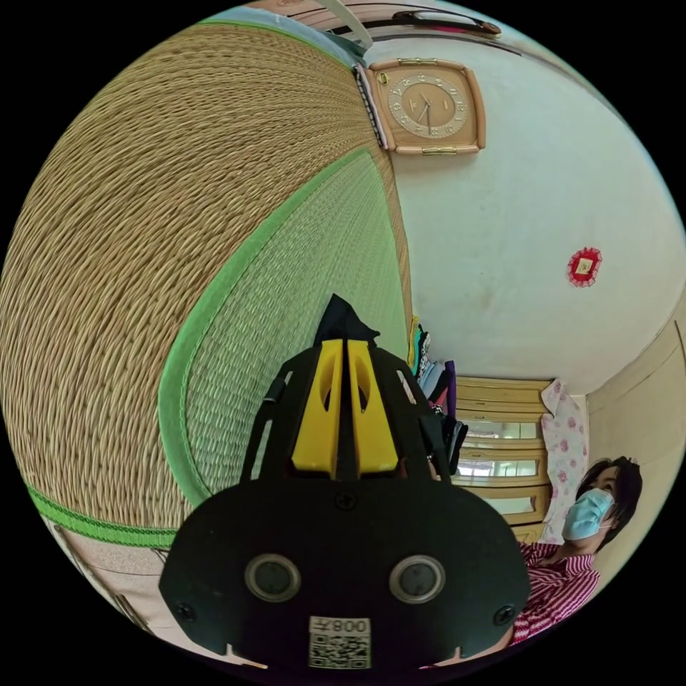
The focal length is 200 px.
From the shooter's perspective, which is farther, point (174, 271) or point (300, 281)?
point (300, 281)

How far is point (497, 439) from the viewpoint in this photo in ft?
5.034

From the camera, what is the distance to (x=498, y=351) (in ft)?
4.803

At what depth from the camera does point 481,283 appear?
3.303ft

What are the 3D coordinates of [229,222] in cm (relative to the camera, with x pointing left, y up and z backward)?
(8.3, 8.9, -11.2)

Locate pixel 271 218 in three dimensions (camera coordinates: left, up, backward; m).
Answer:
(0.065, 0.114, -0.150)

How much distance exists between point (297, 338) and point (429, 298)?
124.9 centimetres

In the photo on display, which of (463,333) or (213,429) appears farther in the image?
(463,333)

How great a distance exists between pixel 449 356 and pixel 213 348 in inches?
76.33

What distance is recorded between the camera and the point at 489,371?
1.766 metres

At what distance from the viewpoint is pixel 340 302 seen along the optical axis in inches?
10.38

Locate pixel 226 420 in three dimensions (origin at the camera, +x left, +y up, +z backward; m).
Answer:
(0.079, -0.048, -0.115)

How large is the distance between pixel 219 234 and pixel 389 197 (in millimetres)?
724

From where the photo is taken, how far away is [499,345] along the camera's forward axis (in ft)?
4.603

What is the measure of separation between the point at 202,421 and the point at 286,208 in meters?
0.197

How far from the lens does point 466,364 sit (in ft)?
5.807

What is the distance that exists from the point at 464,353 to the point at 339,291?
5.682 ft

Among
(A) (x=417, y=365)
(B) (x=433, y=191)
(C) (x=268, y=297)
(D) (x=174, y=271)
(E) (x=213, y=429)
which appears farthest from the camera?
(A) (x=417, y=365)

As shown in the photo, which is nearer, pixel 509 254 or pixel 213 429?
pixel 213 429

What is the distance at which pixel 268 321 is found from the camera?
157mm

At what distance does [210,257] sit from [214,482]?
0.475 feet

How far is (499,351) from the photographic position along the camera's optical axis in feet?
4.820

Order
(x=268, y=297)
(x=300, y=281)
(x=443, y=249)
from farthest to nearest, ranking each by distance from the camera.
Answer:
(x=443, y=249) → (x=300, y=281) → (x=268, y=297)
